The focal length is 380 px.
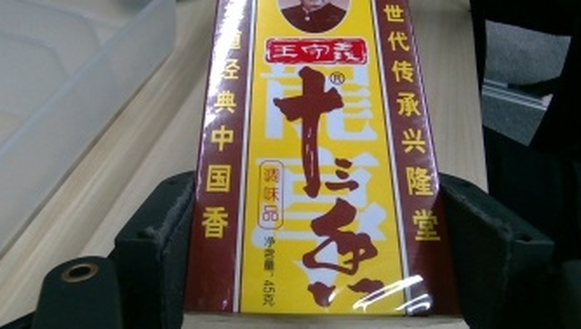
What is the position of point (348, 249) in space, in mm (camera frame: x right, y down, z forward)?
(13, 19, 84)

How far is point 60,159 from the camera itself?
17.9cm

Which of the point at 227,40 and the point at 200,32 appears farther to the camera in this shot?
the point at 200,32

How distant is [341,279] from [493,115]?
1383 mm

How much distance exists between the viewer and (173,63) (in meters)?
0.261

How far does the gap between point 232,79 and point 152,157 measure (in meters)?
0.124

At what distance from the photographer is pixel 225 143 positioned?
0.310 ft

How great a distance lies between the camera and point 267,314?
0.079 meters

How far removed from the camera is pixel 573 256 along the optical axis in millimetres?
289

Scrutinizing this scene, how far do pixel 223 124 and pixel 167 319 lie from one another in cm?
4.8

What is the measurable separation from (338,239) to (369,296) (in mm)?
14

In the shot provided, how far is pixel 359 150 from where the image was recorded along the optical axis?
0.310 feet

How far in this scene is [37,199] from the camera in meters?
0.173

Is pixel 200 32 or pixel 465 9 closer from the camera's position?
pixel 200 32

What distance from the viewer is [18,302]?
0.154 m

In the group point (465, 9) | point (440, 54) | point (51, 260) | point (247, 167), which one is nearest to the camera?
point (247, 167)

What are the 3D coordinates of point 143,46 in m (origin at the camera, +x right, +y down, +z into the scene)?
(-0.087, -0.070, 0.222)

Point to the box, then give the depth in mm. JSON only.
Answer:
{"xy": [315, 140], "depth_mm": 95}
